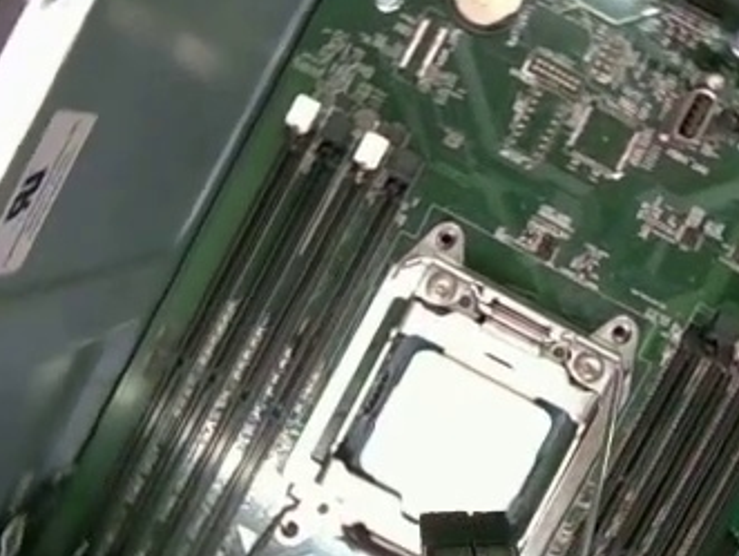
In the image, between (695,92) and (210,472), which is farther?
(210,472)

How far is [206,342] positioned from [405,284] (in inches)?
2.32

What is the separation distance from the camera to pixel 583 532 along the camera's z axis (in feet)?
0.83

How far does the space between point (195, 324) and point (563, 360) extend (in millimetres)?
103

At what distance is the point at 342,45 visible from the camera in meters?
0.25

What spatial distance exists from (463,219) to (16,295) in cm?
12.7

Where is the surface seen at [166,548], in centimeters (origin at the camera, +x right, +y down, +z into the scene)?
(-5.7, 7.6, 26.2)

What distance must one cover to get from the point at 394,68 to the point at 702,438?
13.4 centimetres

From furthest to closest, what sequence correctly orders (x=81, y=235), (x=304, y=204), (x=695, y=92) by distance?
1. (x=304, y=204)
2. (x=695, y=92)
3. (x=81, y=235)

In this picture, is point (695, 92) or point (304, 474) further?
point (304, 474)

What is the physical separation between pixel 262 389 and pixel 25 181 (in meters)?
0.13

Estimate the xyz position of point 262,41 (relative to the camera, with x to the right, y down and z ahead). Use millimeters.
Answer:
(-27, -60, 222)

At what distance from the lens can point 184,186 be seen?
8.90 inches

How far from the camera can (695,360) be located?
0.24 meters

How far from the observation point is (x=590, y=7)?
240mm

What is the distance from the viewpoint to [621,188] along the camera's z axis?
0.24 m

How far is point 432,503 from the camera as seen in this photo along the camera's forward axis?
250 millimetres

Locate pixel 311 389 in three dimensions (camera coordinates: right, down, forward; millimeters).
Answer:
(-16, 31, 255)

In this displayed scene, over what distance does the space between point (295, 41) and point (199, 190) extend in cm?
5.0

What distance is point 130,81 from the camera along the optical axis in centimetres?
15.5

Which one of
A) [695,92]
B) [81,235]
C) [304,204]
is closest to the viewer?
[81,235]

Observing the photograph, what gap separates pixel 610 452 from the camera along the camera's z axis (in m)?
0.25

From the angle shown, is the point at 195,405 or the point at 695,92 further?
the point at 195,405
